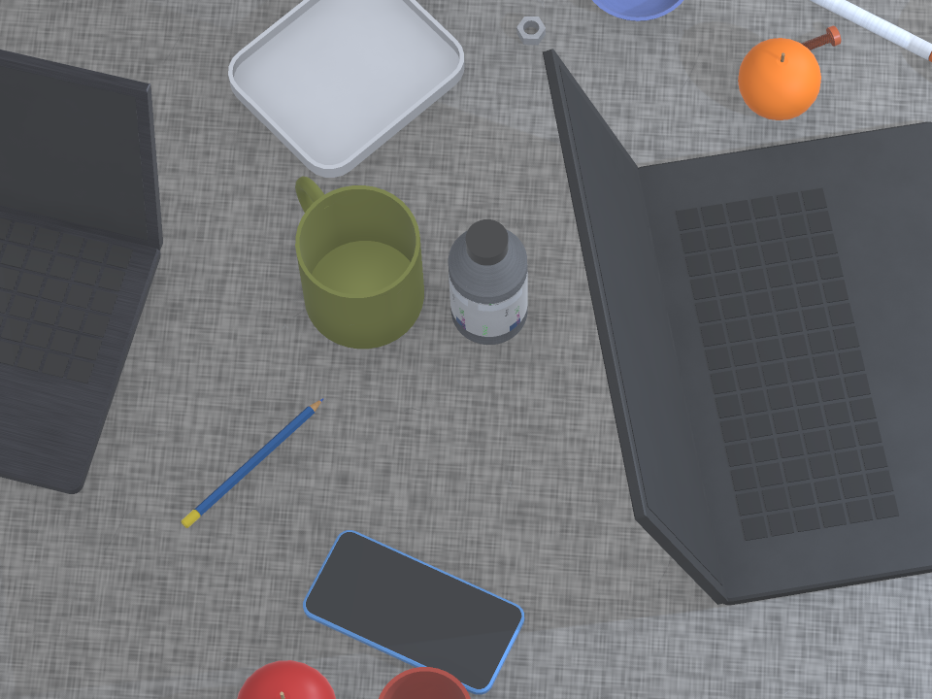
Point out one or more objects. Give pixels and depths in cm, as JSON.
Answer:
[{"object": "tray", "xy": [345, 77], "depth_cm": 238.8}, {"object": "bottle", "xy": [488, 283], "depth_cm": 221.6}]

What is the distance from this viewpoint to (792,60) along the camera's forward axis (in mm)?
2325

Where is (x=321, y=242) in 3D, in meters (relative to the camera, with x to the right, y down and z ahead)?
(-0.106, -0.079, 2.305)

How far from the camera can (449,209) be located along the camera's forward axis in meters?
2.35

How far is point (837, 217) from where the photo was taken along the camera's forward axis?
7.619 feet

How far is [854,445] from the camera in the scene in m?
2.25

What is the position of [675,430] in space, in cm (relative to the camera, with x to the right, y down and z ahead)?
(14.6, 5.7, 219.2)

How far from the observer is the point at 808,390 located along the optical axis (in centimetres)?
226.7

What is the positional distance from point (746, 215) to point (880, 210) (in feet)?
0.33

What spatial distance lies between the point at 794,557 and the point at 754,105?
351mm

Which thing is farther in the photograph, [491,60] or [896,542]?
[491,60]

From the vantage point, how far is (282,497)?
2257 millimetres

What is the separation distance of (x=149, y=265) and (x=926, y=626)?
24.58 inches

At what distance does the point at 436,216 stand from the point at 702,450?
0.27 m

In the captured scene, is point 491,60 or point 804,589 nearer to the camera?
point 804,589

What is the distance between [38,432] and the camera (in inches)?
89.29

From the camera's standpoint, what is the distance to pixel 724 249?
2314mm
